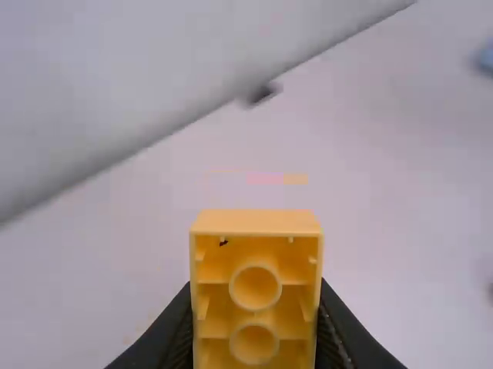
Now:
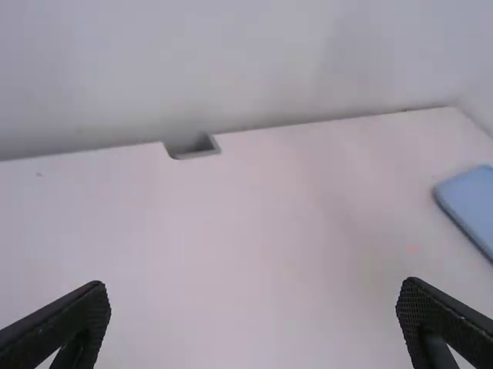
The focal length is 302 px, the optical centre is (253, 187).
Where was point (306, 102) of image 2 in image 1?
[309, 38]
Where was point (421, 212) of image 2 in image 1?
[441, 88]
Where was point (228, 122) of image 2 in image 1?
[255, 82]
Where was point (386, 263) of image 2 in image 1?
[422, 137]
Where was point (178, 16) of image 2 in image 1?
[198, 17]
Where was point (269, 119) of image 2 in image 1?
[284, 66]
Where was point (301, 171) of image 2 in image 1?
[327, 95]
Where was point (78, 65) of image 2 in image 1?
[148, 83]
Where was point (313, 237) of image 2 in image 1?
[357, 139]
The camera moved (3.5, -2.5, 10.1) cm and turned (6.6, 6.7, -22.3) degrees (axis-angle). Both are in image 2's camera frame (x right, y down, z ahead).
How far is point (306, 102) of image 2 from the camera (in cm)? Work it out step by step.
Same point in image 1: (309, 38)
Lens distortion: small
Corrected for the turn = (309, 38) rotated by (-6.6, -6.7, 22.3) degrees = (314, 104)
Disparity in x = 314 - 306 = 8 px, too small to triangulate
Depth: about 47.0 cm
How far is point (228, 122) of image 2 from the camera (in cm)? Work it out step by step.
Same point in image 1: (255, 82)
Lens distortion: small
Corrected for the turn = (255, 82) rotated by (-6.6, -6.7, 22.3) degrees = (253, 121)
Disparity in x = 253 - 228 = 25 px
Pixels from centre = 253 - 253 = 0 px
Depth = (focal length * move right - pixels from centre * move ahead) / disparity = (302 * 3.5 - 0 * 10.1) / 25 = (1057 - 0) / 25 = 1057 / 25 = 42.3 cm
